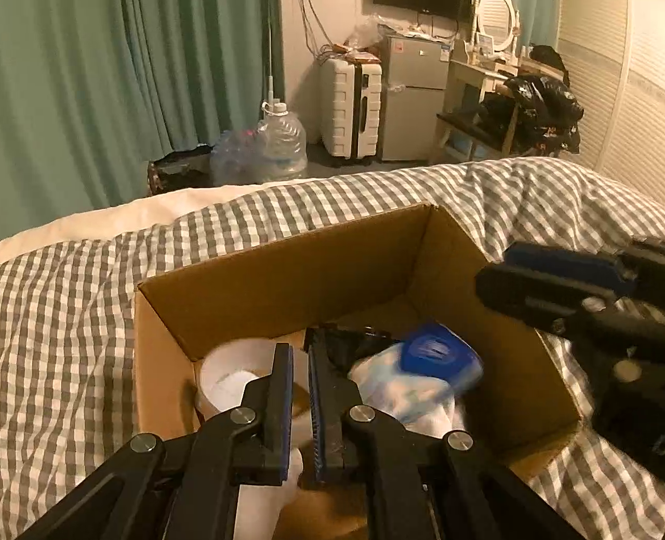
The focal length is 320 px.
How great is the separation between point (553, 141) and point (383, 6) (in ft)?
4.392

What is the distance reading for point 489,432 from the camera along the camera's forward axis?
20.6 cm

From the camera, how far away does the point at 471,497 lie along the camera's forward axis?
0.052 meters

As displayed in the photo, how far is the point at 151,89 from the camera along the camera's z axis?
153.0cm

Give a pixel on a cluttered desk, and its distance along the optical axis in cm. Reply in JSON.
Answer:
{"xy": [507, 98], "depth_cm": 114.3}

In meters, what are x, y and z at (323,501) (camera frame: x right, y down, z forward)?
(-0.001, 0.162, 0.182)

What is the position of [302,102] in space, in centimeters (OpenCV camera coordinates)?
(-17.4, -110.8, 190.9)

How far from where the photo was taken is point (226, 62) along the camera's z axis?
160.6 centimetres

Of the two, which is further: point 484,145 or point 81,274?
point 484,145

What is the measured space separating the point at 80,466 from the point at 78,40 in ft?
4.904

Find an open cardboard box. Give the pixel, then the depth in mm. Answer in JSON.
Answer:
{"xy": [288, 274], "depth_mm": 219}

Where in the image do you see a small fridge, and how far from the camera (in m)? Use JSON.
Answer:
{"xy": [413, 92], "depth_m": 1.611}

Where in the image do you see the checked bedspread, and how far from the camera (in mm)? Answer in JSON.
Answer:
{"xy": [49, 332], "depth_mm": 224}

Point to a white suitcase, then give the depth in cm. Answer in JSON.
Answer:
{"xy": [351, 108], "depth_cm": 158.6}

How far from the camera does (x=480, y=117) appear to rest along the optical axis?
1432 millimetres

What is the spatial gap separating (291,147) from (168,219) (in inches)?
44.33

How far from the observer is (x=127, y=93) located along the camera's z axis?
1.350 metres

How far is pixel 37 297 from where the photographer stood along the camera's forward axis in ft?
0.751

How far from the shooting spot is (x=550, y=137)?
104.8cm

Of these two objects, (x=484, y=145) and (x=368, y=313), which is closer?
(x=368, y=313)

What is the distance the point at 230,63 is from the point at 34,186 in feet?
4.812

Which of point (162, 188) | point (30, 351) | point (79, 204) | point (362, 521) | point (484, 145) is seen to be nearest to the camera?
point (362, 521)

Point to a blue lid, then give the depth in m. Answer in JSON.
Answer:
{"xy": [434, 352], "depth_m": 0.183}
